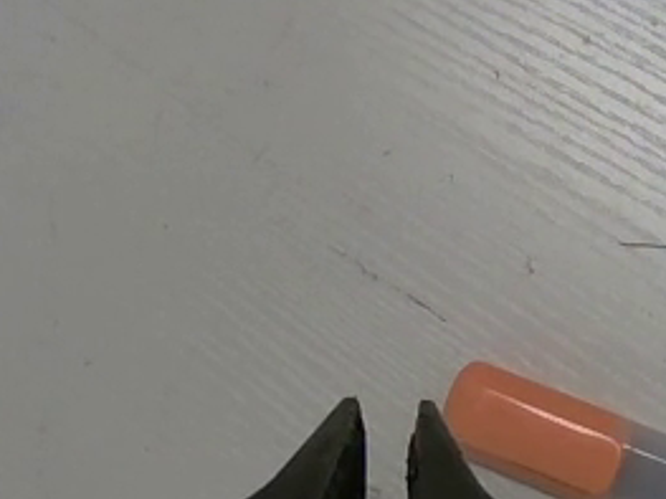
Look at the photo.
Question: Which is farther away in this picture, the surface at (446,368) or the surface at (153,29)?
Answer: the surface at (153,29)

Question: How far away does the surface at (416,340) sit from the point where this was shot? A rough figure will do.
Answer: 0.26 m

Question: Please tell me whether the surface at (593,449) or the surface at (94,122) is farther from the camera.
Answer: the surface at (94,122)

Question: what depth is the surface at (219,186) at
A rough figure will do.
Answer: 0.28 m

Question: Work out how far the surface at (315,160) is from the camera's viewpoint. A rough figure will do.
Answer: 0.28 m

